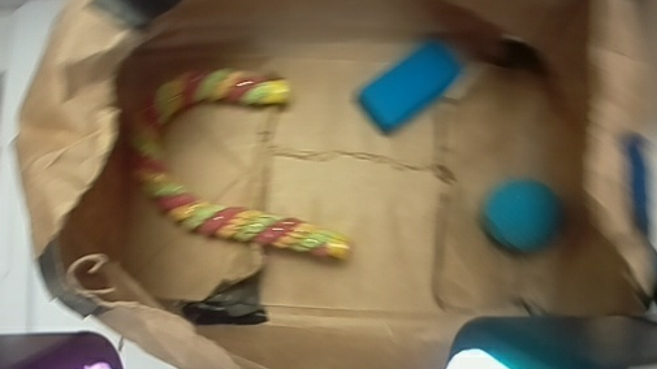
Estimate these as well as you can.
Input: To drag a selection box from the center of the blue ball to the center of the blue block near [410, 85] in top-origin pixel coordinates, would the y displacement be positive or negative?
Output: Negative
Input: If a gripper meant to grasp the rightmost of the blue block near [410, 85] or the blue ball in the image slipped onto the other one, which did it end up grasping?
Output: The blue block
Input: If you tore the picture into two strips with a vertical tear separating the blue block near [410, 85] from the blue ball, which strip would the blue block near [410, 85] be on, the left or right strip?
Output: Left
